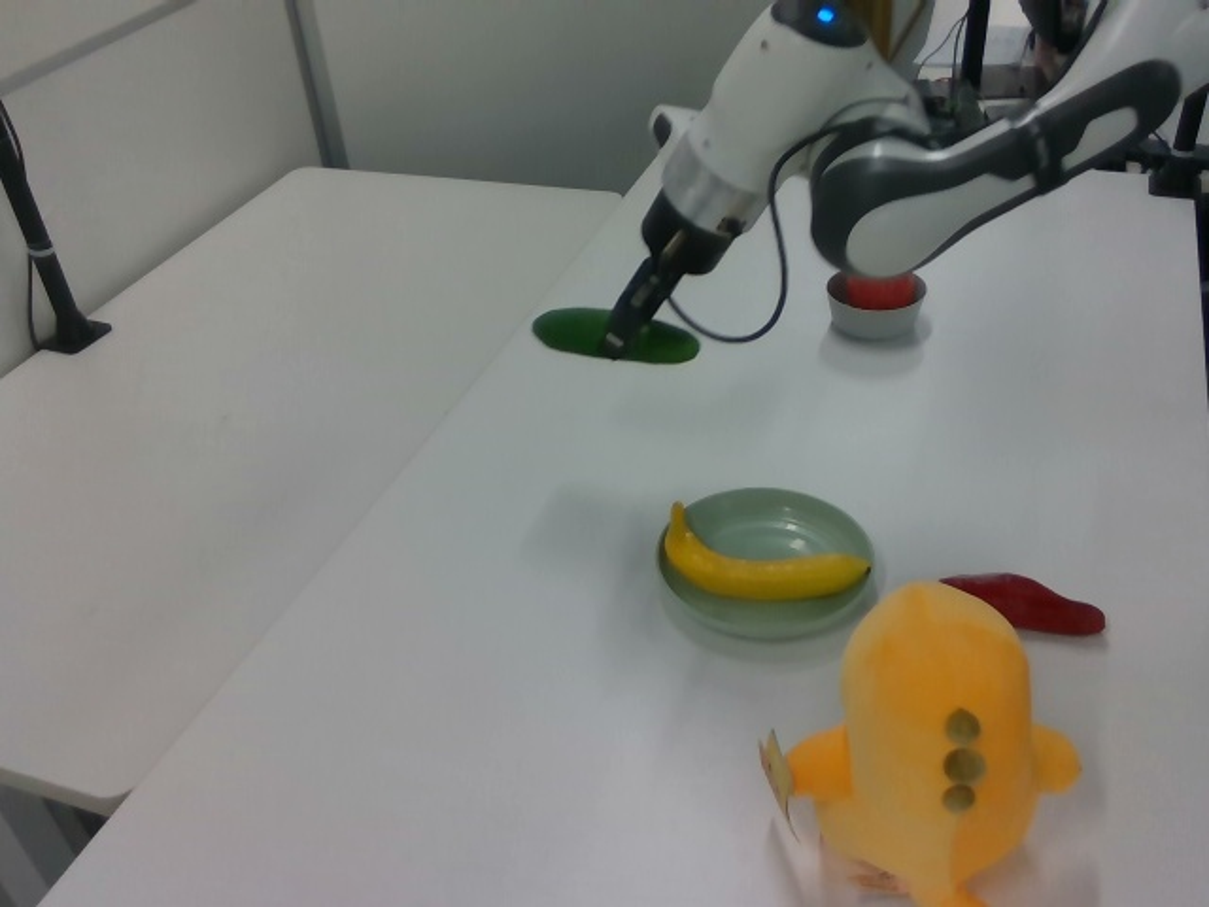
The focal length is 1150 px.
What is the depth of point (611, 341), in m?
1.035
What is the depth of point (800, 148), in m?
0.870
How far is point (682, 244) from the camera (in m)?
0.943
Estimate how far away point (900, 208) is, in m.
0.804
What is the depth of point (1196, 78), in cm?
78.6
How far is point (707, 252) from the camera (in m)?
0.948
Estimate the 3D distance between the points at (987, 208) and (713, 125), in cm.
21.2
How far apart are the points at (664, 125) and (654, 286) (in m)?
0.132
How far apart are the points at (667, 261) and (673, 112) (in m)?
0.122
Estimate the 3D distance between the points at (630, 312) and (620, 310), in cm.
0.9
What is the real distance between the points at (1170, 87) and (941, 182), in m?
0.157
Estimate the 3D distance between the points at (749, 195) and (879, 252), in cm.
12.4
